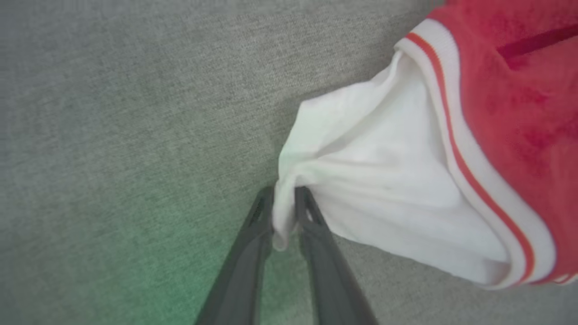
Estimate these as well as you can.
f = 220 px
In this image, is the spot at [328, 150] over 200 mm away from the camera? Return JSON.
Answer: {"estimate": false}
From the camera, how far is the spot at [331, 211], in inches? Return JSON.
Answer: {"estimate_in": 3.8}
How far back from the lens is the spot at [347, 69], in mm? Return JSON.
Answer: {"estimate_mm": 110}
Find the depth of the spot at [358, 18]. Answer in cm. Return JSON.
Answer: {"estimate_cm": 11.3}
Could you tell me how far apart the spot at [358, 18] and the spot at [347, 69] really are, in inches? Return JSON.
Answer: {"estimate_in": 1.2}
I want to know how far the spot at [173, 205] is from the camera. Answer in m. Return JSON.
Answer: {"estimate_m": 0.093}
